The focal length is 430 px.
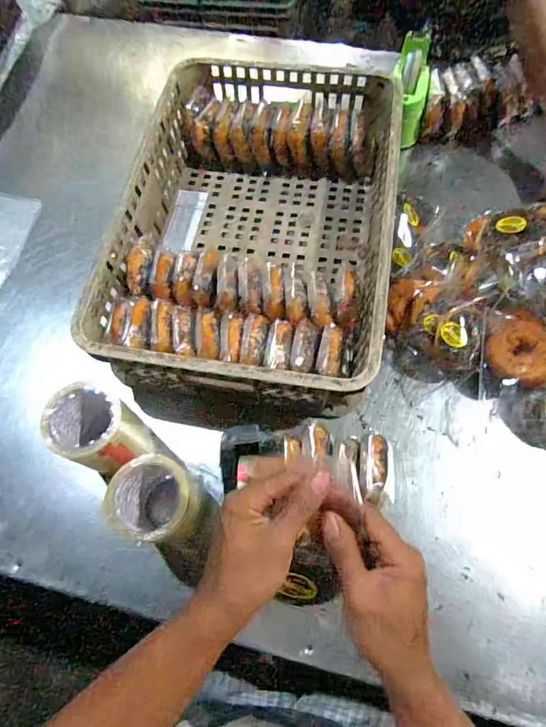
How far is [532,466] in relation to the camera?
622 mm

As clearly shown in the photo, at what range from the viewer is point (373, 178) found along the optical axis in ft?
2.705

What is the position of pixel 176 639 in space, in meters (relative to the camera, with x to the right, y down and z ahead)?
(-0.069, 0.199, 0.310)

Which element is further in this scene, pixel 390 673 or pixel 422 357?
pixel 422 357

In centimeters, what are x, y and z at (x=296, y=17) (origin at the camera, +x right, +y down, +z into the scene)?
(8.7, -128.6, 160.1)

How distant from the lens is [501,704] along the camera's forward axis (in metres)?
0.511

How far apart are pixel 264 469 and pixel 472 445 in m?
0.416

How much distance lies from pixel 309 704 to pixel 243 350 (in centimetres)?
51.0

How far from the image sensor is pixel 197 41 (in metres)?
1.119

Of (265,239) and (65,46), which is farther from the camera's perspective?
(65,46)

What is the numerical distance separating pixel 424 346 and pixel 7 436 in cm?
67.0

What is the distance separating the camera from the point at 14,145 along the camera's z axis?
933mm

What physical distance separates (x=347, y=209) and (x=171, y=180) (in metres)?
0.334

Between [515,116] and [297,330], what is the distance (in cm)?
66.6

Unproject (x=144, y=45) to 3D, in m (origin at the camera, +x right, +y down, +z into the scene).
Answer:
(-0.314, -0.780, 1.055)

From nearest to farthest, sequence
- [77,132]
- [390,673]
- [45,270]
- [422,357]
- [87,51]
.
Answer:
[390,673] → [422,357] → [45,270] → [77,132] → [87,51]

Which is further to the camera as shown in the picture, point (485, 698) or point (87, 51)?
point (87, 51)

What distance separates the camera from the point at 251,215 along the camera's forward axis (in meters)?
0.822

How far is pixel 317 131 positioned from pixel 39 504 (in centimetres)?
77.4

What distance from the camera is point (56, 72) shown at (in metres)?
1.009

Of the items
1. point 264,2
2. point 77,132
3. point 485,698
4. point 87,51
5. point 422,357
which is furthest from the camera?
point 264,2

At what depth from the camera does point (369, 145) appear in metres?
0.798

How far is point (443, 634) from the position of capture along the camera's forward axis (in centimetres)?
54.5
